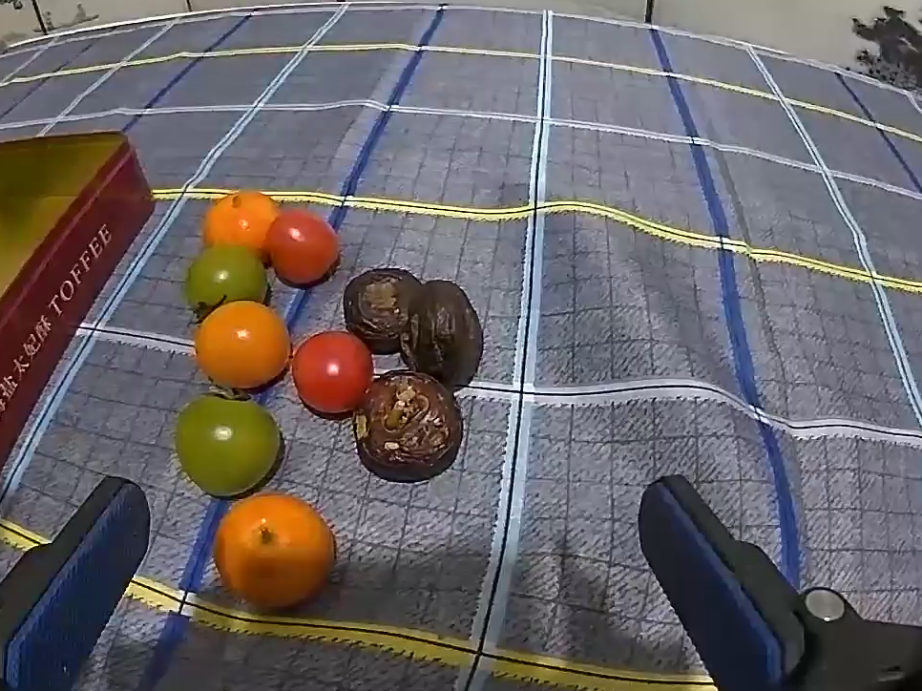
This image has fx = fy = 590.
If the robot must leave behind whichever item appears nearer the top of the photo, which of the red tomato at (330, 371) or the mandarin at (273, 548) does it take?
the mandarin
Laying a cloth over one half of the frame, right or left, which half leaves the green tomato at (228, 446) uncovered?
right
